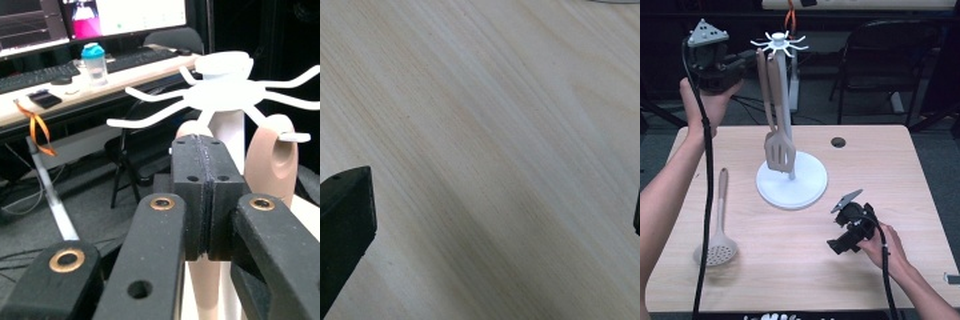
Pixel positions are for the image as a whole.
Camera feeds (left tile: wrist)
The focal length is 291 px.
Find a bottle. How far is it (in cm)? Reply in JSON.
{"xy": [93, 63], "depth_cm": 115.7}
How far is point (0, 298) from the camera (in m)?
1.263
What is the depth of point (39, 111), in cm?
103.0
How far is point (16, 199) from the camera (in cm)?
185.2
